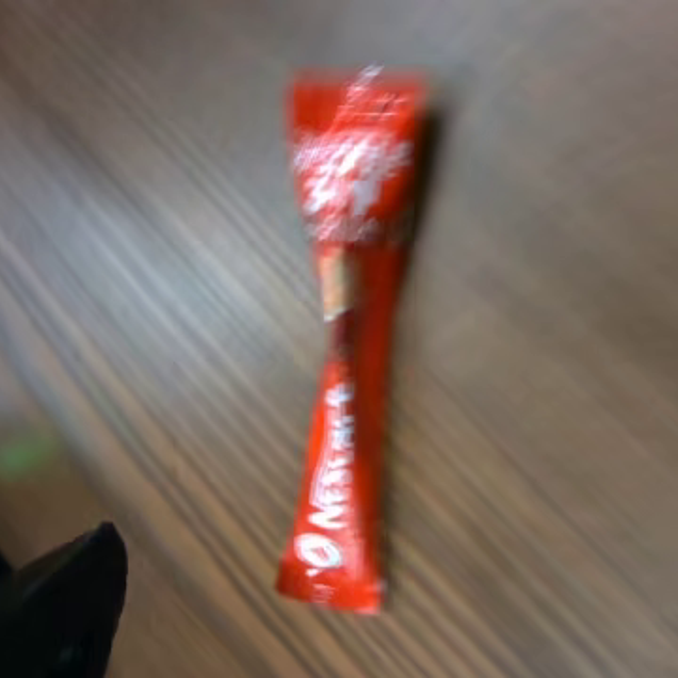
The distance separating the red stick sachet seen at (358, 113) from the fingertips is 105 millimeters.
